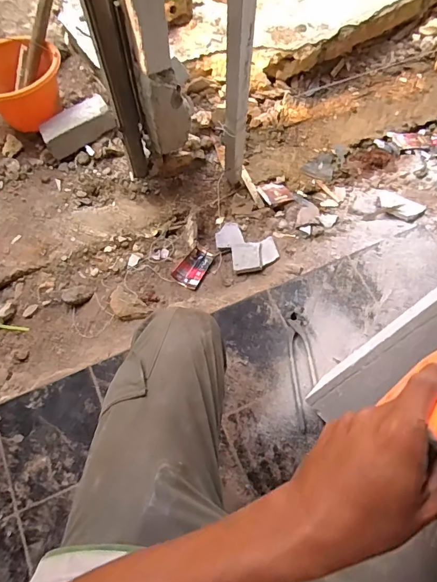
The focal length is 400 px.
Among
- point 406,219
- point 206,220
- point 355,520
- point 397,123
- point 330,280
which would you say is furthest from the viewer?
point 397,123

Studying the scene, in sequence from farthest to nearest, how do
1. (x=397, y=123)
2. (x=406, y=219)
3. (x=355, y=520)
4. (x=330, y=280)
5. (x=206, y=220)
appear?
(x=397, y=123)
(x=206, y=220)
(x=406, y=219)
(x=330, y=280)
(x=355, y=520)

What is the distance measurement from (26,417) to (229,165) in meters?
0.74

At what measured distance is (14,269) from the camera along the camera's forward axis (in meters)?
1.02

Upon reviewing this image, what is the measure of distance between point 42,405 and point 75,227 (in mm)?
479

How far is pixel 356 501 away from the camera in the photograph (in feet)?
0.85

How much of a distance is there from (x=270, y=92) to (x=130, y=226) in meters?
0.57

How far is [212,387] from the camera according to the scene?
54.6 centimetres

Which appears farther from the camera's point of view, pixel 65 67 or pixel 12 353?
pixel 65 67

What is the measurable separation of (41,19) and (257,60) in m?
0.58

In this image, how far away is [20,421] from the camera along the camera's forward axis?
2.542 feet

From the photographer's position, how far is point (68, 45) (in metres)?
1.26

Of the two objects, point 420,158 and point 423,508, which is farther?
point 420,158

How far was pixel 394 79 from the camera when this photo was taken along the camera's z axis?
48.35 inches

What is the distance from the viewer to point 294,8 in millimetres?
1141

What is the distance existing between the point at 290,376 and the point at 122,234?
1.850 ft

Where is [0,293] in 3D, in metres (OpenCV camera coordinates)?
(-0.561, 0.006, 1.020)

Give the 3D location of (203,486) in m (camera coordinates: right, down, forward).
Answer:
(-0.018, 0.229, 0.485)

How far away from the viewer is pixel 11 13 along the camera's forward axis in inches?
50.91

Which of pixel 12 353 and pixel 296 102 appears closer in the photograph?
pixel 12 353

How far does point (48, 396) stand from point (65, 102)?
2.861 ft

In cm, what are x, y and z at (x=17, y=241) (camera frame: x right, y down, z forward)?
(-53.3, -13.2, 104.6)

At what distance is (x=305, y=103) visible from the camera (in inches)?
46.58
